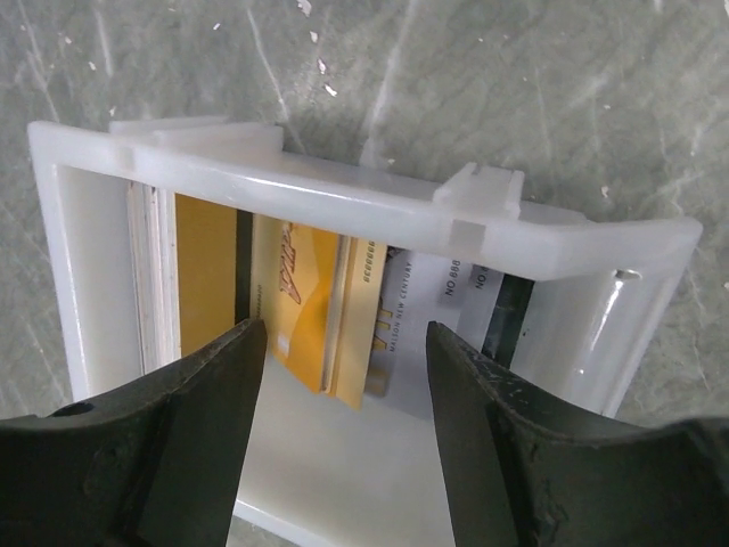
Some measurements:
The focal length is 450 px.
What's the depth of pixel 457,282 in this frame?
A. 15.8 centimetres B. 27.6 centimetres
A.

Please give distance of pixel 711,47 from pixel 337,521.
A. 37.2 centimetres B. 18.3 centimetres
B.

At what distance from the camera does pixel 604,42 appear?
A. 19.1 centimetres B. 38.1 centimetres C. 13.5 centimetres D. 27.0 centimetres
C.

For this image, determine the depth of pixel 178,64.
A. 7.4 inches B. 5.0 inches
A.

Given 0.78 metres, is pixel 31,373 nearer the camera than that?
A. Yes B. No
A.

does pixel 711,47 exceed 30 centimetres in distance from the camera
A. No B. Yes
A.

